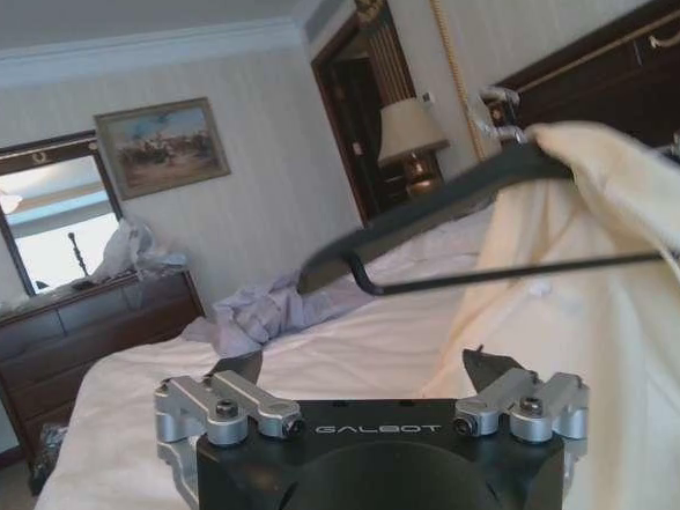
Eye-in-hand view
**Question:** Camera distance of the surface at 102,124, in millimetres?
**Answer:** 3112 millimetres, roughly.

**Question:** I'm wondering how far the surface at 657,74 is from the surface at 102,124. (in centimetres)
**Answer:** Around 316.0 centimetres, point to point.

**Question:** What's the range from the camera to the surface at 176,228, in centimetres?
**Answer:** Its depth is about 329.3 centimetres.

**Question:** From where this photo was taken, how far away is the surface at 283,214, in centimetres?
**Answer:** Depth: 364.8 centimetres.

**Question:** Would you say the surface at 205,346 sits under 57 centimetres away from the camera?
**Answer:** No.

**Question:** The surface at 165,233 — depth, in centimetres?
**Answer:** It's 326.1 centimetres away.

